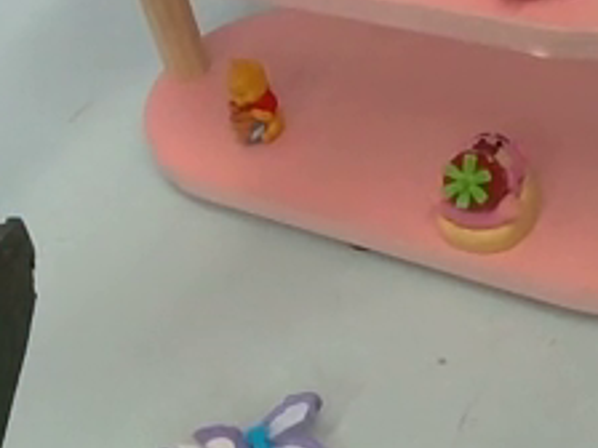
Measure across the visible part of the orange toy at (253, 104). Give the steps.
Actual size: about 5.1 cm
Edges: (242, 61), (263, 143)
Size in the image = sqrt((263 - 242)^2 + (143 - 61)^2) = 85 px
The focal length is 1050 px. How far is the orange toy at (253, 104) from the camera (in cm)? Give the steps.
Distance from the camera = focal length * actual size / size in the image = 1050 * 5.1 / 85 = 63.0 cm
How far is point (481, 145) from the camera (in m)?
0.543
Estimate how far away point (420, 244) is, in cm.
55.3
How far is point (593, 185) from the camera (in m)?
0.557
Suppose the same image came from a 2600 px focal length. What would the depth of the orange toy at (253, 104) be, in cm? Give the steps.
Distance from the camera = focal length * actual size / size in the image = 2600 * 5.1 / 85 = 156.0 cm
